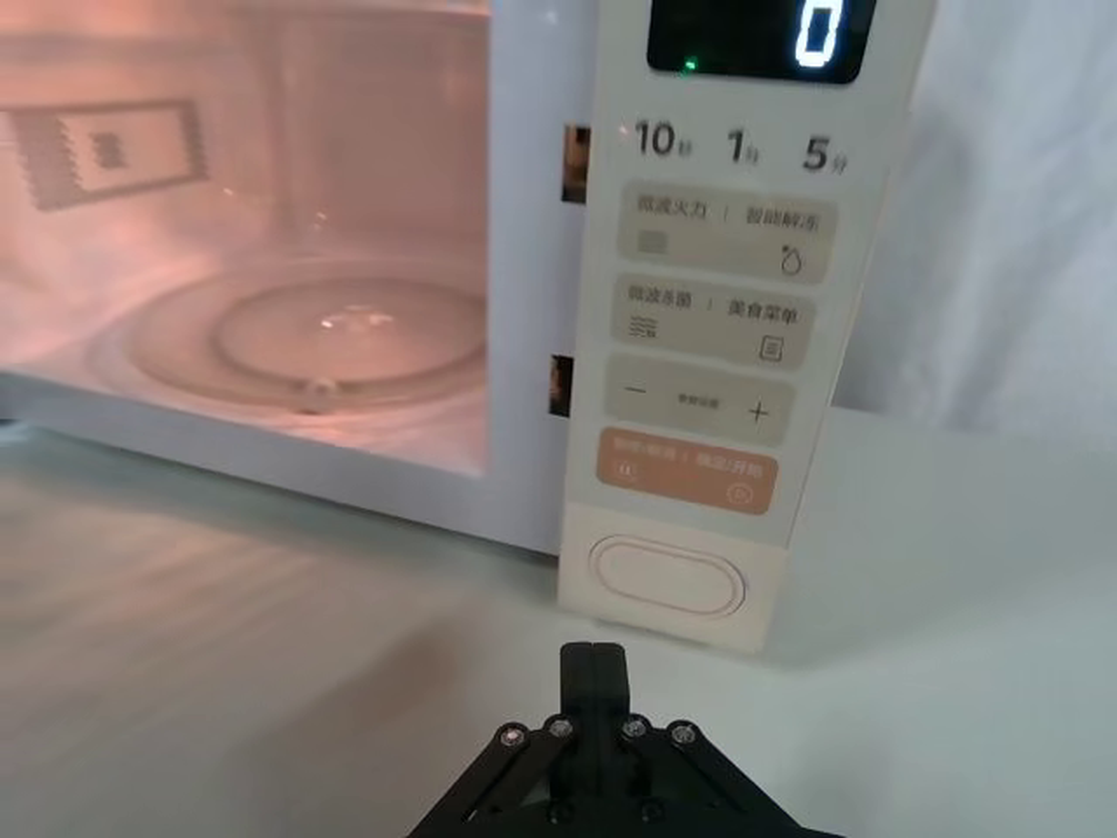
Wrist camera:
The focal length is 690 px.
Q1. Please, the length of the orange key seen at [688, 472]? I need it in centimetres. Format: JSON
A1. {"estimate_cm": 6}

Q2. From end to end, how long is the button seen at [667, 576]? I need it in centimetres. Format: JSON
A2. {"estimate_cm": 6}

